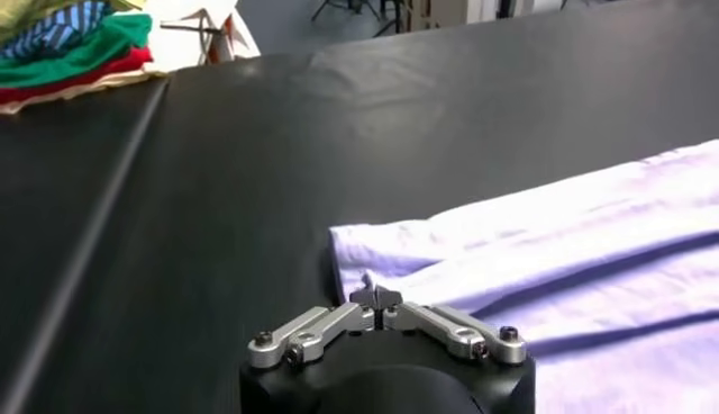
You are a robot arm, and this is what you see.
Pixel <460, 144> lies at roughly 366 millimetres from the camera.
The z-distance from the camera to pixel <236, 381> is 216 millimetres.
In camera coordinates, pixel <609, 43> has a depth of 496 millimetres.
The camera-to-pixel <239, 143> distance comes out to 400 millimetres.
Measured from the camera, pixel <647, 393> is 225 millimetres away.
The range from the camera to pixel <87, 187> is 368 millimetres.
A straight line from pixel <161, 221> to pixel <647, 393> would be 380 millimetres long.
